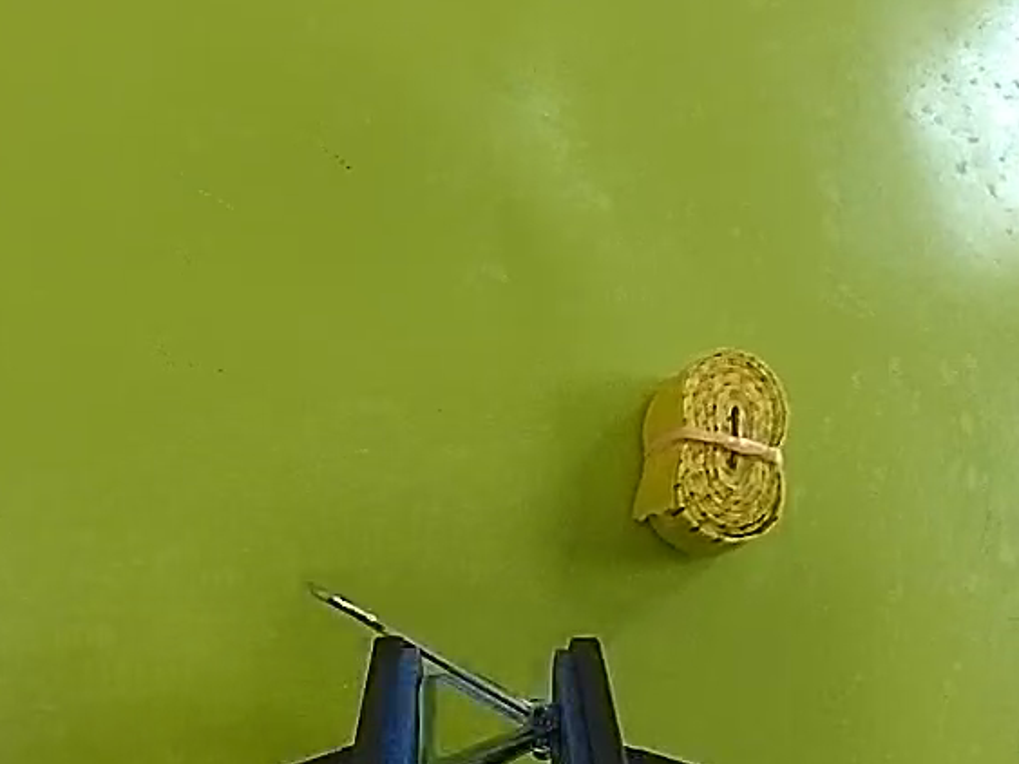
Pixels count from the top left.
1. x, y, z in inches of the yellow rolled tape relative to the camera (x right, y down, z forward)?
(1.3, 0.3, 6.3)
